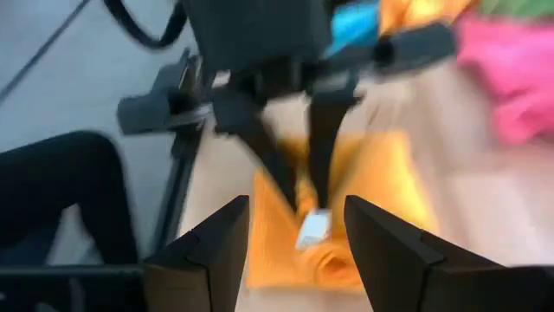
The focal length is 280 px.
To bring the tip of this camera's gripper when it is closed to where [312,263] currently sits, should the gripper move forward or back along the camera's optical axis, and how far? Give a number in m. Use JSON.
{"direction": "forward", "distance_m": 0.042}

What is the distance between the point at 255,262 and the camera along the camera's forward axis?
0.565 feet

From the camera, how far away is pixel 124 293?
35 millimetres

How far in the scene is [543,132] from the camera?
218 millimetres

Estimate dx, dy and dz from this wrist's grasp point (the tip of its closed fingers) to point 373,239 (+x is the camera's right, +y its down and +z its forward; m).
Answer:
(0.018, 0.005, -0.027)

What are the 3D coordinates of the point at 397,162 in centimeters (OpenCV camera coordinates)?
(7.3, 0.3, 16.7)

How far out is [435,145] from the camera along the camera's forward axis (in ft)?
0.730

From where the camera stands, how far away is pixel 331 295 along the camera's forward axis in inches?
6.68

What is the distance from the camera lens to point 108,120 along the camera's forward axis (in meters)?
1.482

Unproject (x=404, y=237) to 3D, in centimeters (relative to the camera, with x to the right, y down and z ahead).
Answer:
(3.3, 2.0, 7.1)

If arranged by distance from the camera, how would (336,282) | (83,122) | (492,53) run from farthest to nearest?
(83,122) > (492,53) > (336,282)

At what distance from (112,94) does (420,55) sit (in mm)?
1820

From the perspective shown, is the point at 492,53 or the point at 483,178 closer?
the point at 483,178

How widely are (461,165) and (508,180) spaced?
1.20 inches

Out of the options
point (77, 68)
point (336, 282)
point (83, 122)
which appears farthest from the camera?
point (77, 68)

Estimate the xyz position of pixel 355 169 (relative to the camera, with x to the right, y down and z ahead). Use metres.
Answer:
(0.050, 0.007, 0.175)

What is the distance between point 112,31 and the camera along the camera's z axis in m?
2.055

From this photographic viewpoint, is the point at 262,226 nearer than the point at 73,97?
Yes

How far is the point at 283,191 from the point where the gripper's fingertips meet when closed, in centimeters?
5.5

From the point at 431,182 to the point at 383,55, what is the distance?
0.357ft

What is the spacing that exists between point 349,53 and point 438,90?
0.151m

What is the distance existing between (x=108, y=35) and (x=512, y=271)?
2.514m

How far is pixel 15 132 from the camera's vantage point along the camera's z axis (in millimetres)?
1523

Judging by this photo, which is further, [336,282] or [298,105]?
[298,105]

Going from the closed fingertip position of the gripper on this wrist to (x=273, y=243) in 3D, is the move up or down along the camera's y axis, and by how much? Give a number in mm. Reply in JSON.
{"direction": "down", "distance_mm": 35}

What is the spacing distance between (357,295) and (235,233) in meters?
0.125

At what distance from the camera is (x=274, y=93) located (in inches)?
6.21
